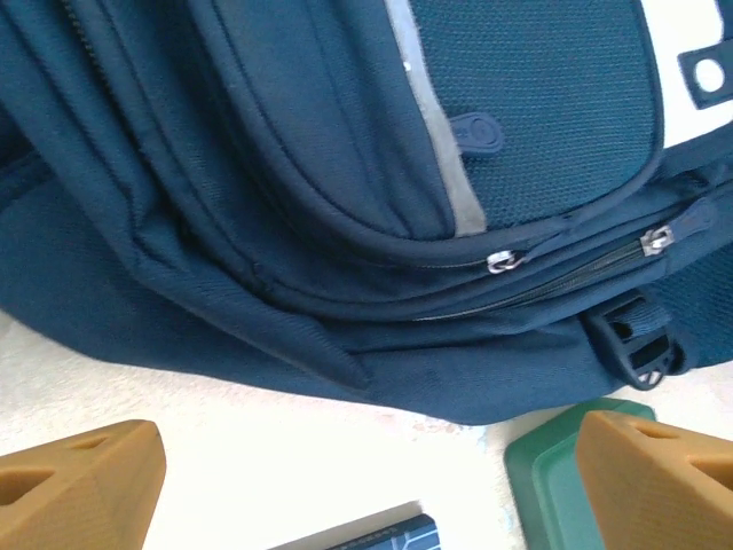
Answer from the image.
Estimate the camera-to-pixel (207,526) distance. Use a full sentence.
The camera is separated from pixel (207,526) by 141 millimetres.
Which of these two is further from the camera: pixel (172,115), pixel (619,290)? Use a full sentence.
Out of pixel (172,115) and pixel (619,290), the one further from the camera is pixel (619,290).
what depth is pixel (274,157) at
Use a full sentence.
The z-distance from the camera to pixel (274,157) is 94 millimetres.
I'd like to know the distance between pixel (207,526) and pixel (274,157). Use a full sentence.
The real-world distance between pixel (207,526) and pixel (274,157) is approximately 119 millimetres.
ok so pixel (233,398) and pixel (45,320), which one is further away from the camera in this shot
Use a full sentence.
Between pixel (233,398) and pixel (45,320), the more distant from the lens is pixel (233,398).
